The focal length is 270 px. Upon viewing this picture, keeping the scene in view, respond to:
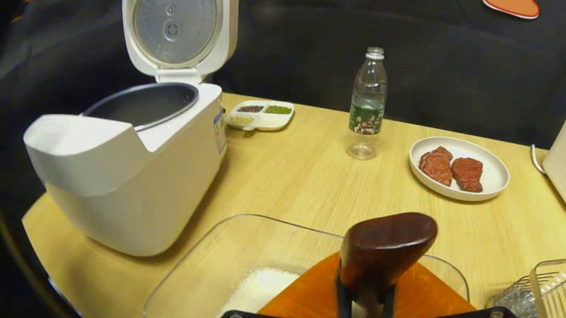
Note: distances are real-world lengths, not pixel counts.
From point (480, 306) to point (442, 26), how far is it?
651 mm

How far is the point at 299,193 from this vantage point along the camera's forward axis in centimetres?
40.8

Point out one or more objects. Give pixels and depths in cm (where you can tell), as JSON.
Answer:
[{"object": "plate", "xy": [487, 182], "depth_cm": 35.9}, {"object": "clear glass dish", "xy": [208, 279]}, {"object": "plastic water bottle", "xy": [367, 103]}, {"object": "wooden spoon", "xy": [384, 249], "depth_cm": 7.5}, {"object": "wooden table", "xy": [297, 182], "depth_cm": 43.4}, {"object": "small divided condiment dish", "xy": [259, 115], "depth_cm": 65.0}]

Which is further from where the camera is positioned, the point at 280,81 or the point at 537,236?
the point at 280,81

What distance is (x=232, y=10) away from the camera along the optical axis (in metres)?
0.316

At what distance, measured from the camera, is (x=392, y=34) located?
52.9cm

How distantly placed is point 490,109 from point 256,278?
26.97 inches

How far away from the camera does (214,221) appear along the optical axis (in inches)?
14.24

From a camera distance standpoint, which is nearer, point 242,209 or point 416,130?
point 242,209

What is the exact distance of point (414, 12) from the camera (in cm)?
46.9

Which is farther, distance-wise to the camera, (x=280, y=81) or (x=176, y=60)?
(x=280, y=81)

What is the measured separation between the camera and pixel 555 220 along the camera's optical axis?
239mm

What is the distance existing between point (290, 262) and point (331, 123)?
1.453 feet

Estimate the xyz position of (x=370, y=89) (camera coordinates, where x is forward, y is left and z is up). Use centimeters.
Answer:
(40.3, -14.5, 13.3)

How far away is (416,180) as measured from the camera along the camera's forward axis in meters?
0.409

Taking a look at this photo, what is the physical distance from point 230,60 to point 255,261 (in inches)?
29.51

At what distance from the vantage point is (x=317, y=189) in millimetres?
414

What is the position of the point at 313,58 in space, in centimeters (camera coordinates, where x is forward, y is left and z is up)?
(67.4, -7.2, 31.8)
